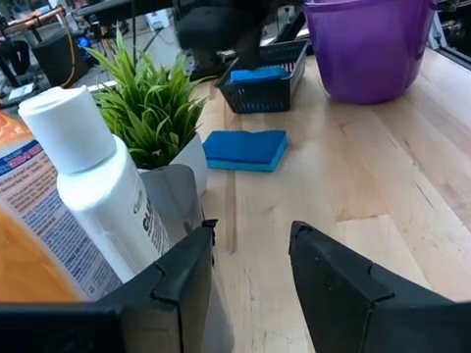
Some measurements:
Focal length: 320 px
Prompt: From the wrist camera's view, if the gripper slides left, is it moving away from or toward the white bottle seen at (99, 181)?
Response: Toward

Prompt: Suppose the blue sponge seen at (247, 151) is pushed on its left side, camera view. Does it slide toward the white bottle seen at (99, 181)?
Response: No

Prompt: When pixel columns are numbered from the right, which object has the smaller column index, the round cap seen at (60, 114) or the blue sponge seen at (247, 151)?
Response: The blue sponge

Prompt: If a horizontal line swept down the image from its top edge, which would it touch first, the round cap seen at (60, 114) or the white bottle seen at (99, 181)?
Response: The round cap

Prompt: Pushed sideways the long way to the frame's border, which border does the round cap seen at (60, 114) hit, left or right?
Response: Right

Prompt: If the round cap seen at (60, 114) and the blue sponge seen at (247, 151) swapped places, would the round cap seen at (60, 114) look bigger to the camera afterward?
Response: No

